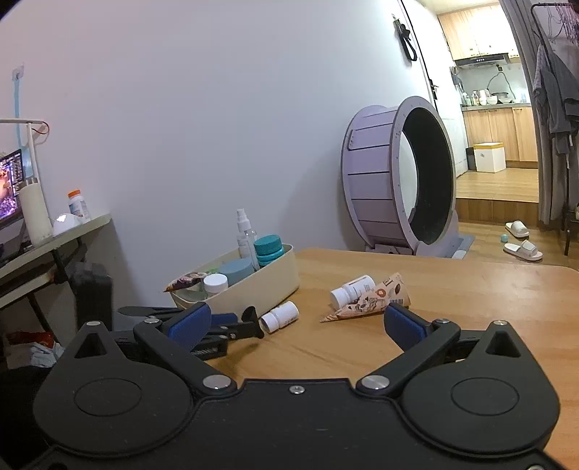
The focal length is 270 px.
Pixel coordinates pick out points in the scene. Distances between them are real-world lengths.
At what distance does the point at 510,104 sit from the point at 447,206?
216.3 centimetres

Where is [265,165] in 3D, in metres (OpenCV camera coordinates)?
(-0.130, -0.307, 1.085)

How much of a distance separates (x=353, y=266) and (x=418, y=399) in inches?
17.07

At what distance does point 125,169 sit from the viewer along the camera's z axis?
749mm

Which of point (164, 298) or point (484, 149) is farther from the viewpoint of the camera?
point (484, 149)

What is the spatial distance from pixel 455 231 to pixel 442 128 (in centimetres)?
64.0

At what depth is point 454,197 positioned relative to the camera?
1.49 meters

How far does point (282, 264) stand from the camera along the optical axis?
404 millimetres

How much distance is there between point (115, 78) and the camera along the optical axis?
653 mm

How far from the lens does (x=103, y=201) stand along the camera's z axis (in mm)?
715

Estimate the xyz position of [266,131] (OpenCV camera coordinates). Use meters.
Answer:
(-0.127, -0.450, 1.065)

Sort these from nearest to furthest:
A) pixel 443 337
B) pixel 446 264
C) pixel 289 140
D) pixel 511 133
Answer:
pixel 443 337
pixel 446 264
pixel 289 140
pixel 511 133

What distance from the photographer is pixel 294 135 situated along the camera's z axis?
115.5 centimetres

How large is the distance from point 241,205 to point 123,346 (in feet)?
3.27

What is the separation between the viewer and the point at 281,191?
1.15 metres

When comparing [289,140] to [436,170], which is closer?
[289,140]

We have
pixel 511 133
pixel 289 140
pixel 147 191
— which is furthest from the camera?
pixel 511 133

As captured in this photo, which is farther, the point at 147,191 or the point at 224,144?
the point at 224,144

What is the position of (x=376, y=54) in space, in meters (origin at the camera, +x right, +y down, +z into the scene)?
(0.545, -1.272, 1.478)

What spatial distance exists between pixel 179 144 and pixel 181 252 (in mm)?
386

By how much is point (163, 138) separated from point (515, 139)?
11.232ft

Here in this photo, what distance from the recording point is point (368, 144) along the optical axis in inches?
43.27

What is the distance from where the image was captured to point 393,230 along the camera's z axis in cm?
113.2
